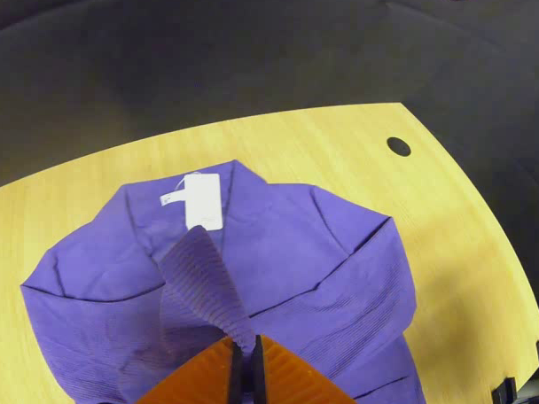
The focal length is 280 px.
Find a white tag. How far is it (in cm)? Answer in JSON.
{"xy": [198, 193], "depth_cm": 39.8}
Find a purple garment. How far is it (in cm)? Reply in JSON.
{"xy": [304, 251], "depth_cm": 35.6}
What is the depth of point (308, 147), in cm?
45.8
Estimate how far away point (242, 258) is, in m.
0.35
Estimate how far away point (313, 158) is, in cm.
44.7
